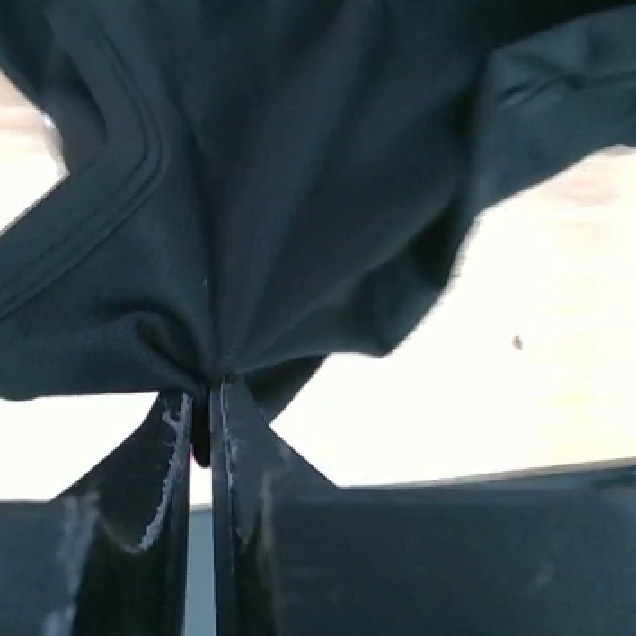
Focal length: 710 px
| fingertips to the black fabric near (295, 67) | 20.3 centimeters |
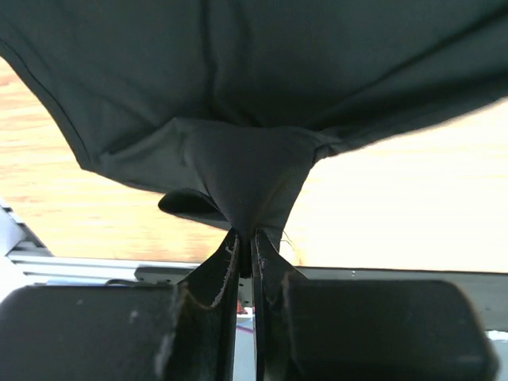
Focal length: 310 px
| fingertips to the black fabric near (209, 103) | 13.3 centimeters |
